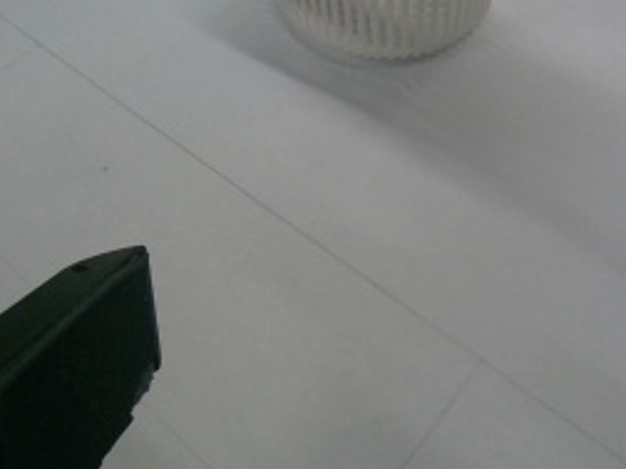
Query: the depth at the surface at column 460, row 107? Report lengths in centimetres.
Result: Approximately 26.0cm.
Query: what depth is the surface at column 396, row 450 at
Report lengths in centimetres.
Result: Approximately 19.0cm.
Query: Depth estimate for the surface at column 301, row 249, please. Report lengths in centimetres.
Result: Approximately 23.6cm.
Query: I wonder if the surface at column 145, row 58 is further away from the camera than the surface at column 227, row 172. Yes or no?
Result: Yes.
